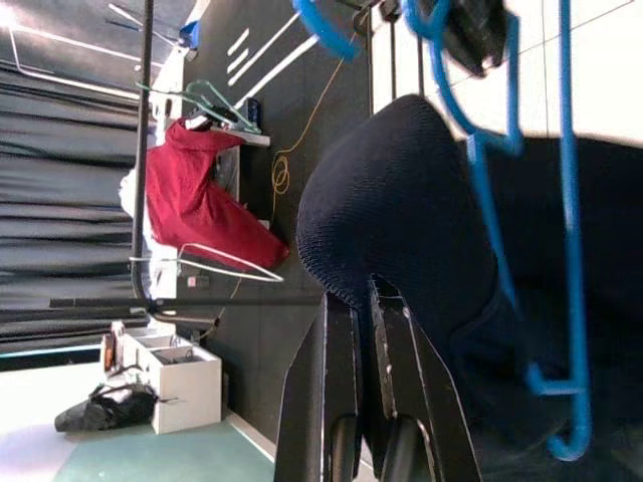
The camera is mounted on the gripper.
<question>whats closer to the camera the surface at (x=467, y=437) or the surface at (x=480, y=253)</question>
<answer>The surface at (x=467, y=437).</answer>
<question>dist the surface at (x=461, y=173) to the surface at (x=480, y=253)?</question>
<answer>~25 millimetres.</answer>
<question>How far apart are the surface at (x=384, y=362) and the surface at (x=348, y=324) in real space, point to point?</question>
<answer>~13 millimetres.</answer>
